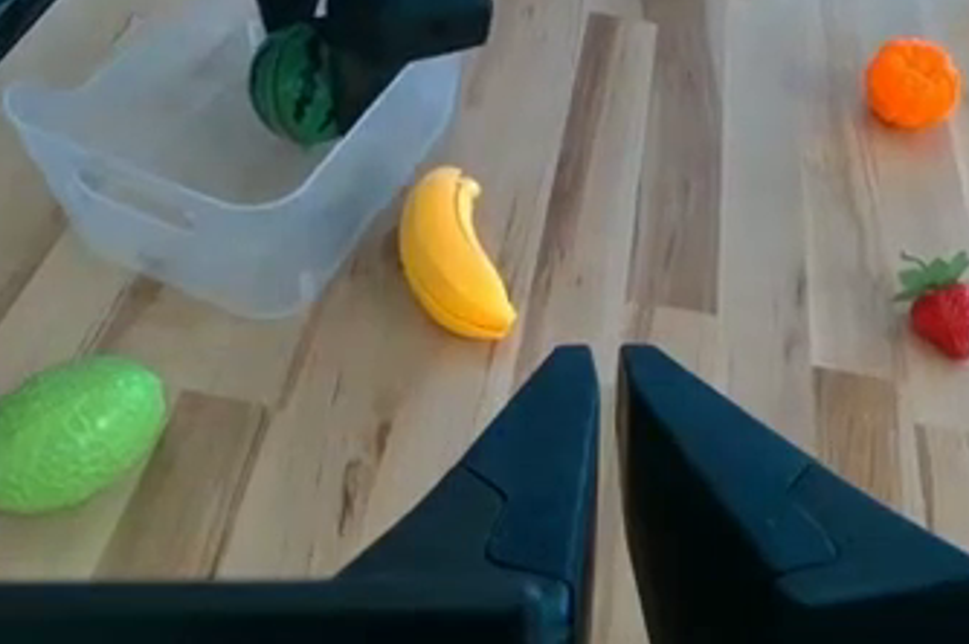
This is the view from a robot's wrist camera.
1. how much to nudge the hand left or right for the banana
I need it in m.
0.038 to the left
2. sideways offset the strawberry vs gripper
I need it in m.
0.186 to the right
